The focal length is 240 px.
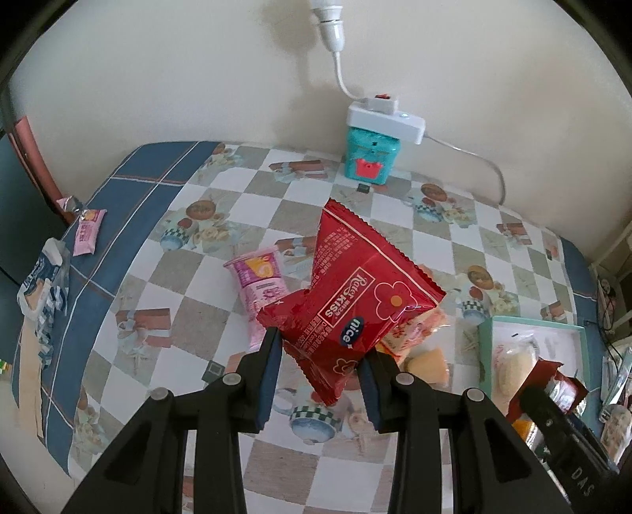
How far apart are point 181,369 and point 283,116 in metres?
0.43

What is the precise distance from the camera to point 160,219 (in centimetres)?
32.3

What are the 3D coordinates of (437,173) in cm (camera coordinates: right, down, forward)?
(23.3, -18.7, 39.3)

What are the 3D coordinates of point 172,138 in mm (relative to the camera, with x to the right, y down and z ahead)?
(-340, -319, 444)

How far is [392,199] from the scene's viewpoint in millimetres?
364

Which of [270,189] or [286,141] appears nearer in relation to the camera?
[270,189]

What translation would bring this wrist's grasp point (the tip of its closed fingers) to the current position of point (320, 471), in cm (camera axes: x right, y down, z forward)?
(0.6, 15.9, 4.7)

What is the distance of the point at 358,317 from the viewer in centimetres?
9.6

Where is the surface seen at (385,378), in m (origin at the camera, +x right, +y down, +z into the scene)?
(0.025, 0.038, 0.079)

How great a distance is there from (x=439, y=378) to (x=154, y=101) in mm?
709

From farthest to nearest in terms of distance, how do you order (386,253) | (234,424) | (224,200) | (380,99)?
(224,200) > (380,99) > (386,253) > (234,424)

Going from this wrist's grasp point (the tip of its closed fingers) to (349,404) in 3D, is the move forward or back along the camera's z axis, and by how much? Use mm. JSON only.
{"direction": "forward", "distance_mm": 85}

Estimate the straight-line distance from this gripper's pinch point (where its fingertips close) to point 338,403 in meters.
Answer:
0.13

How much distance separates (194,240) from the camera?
304 mm

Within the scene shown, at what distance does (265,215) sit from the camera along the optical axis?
332 mm

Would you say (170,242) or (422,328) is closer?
(422,328)

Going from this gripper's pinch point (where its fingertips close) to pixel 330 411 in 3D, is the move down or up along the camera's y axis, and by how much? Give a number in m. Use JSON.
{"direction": "down", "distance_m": 0.103}

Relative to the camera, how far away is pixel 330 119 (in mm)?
362

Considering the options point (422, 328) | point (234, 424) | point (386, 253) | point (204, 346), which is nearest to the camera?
point (234, 424)

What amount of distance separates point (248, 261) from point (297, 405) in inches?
6.18

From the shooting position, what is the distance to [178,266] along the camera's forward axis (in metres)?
0.28

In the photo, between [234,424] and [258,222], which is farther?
[258,222]

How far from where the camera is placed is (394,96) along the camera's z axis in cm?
27.0

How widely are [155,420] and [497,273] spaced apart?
1.389ft

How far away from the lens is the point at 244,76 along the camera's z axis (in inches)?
12.23

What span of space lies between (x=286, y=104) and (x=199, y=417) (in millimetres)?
449

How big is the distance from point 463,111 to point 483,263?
0.824 ft
